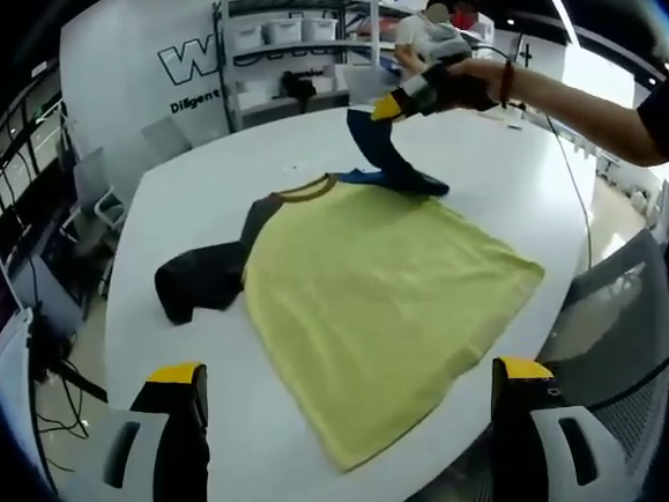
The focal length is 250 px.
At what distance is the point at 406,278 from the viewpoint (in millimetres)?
294

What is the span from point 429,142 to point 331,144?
11.81 inches

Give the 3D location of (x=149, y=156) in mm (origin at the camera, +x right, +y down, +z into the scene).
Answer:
(-1357, -682, 1310)

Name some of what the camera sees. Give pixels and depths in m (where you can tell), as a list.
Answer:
- yellow T-shirt (379, 289): 0.285 m
- white table (206, 185): 0.554 m
- grey chair (616, 312)

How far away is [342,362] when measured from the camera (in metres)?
0.224

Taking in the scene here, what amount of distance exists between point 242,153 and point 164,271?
564 mm

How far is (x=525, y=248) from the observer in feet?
1.027

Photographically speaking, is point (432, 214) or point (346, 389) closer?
point (346, 389)

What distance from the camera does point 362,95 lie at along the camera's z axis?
201.1cm

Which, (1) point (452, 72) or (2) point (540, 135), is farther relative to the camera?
(2) point (540, 135)

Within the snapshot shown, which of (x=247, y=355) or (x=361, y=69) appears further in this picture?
(x=361, y=69)

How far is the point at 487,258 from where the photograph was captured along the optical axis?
30.5 cm

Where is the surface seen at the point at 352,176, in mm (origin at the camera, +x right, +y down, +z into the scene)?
(37, -154, 491)

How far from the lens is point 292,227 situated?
381mm

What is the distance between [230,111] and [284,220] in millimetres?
2385

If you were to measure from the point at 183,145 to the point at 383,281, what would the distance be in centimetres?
209.0

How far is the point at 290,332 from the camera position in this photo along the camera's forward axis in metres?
0.253

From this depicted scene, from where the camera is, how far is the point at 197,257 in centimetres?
31.6
